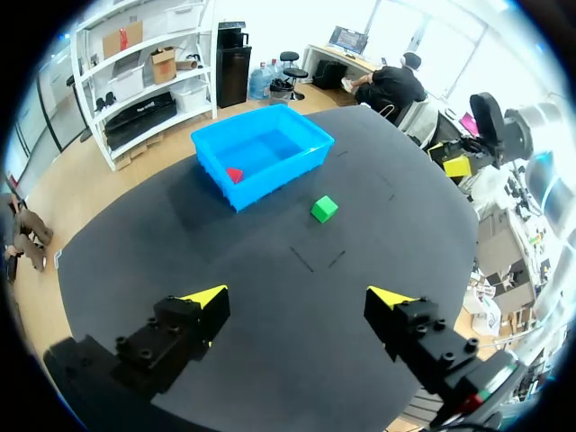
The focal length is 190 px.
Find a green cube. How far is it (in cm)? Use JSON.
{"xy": [325, 207], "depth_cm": 30.8}
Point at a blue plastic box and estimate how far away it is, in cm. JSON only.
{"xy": [271, 143], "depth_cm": 40.0}
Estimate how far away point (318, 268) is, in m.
0.284
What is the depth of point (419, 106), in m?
1.831
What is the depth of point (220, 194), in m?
0.314
